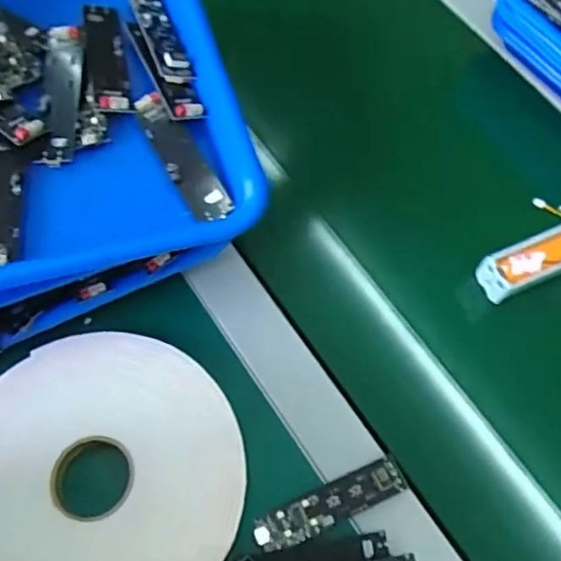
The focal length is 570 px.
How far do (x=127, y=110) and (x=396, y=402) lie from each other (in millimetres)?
947

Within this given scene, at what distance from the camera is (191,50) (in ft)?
1.191

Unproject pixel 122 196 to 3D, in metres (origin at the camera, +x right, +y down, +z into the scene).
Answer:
(-0.092, -0.049, 0.331)

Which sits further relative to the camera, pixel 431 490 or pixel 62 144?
pixel 431 490

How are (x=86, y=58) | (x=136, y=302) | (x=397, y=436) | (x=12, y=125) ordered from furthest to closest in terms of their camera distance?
(x=397, y=436)
(x=136, y=302)
(x=86, y=58)
(x=12, y=125)

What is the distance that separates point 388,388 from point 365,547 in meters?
0.834

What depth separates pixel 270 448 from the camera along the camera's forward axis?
0.352 m

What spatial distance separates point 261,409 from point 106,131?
0.197m

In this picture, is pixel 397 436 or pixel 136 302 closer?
pixel 136 302

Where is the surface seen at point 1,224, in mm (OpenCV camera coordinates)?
(-153, -31, 312)

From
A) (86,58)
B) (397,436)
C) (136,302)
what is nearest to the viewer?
(86,58)

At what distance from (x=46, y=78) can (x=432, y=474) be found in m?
1.108

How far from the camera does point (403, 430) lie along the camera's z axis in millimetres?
1166

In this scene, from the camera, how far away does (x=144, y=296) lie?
0.404 meters

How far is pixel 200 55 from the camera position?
35.9 cm

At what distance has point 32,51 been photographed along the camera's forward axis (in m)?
0.358

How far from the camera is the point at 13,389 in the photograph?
0.345 meters

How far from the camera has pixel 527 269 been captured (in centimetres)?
38.9

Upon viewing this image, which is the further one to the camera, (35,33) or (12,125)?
(35,33)

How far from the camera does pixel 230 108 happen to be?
13.41 inches

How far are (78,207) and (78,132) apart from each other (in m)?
0.050

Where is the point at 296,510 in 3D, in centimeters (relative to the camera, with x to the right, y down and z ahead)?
(1.0, 13.7, 33.7)

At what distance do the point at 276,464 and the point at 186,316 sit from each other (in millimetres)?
119
